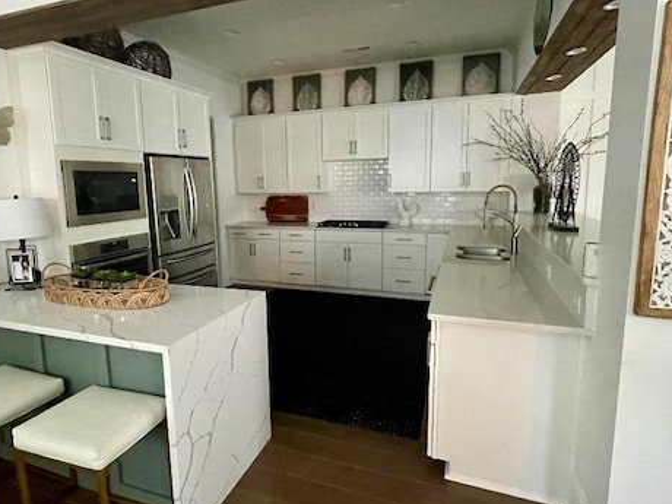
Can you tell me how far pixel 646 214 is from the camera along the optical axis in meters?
1.16

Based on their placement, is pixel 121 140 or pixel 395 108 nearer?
pixel 121 140

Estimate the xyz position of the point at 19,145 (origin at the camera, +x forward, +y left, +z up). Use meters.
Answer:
(2.33, 1.97, 0.67)

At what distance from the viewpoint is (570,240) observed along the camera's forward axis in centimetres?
211

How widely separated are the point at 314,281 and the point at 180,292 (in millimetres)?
2880

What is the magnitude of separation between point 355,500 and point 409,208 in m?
3.42

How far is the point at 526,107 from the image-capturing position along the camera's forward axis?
4.01 metres

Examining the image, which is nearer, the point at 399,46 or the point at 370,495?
the point at 370,495

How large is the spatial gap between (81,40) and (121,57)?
0.38 metres

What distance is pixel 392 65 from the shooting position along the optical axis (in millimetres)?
4554

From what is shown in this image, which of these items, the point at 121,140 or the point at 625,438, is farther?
the point at 121,140

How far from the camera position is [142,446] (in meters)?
1.67

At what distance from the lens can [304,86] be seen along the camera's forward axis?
482cm

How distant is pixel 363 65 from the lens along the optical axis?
15.0 ft

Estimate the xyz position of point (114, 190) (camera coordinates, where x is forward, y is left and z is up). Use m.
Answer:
(2.75, 1.60, 0.45)

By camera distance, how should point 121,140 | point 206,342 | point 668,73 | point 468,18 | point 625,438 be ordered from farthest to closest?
1. point 468,18
2. point 121,140
3. point 206,342
4. point 625,438
5. point 668,73

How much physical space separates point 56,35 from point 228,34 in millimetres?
1664

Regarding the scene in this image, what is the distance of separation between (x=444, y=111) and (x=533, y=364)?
3.19m

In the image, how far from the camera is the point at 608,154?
1423mm

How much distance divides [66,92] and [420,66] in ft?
11.6

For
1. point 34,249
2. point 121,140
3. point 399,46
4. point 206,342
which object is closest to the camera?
point 206,342

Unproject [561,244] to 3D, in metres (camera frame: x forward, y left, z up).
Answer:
(2.01, -1.08, 0.04)

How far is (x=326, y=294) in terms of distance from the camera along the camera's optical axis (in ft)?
15.8
